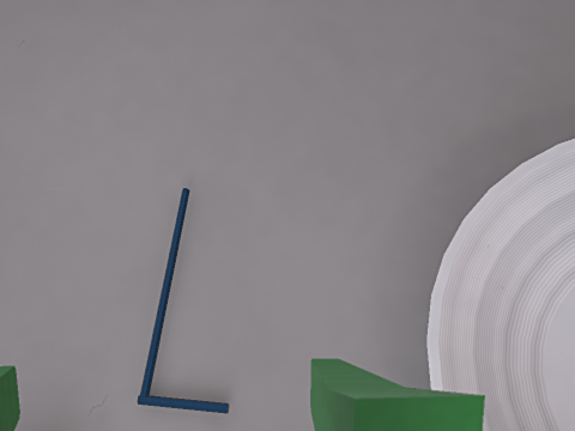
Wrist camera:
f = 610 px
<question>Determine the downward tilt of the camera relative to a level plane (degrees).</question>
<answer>59</answer>
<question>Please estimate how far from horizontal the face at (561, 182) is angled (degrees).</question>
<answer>36</answer>
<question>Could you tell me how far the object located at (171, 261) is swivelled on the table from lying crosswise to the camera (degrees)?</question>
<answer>85</answer>
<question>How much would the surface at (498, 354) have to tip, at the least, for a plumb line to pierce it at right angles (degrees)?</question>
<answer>36</answer>
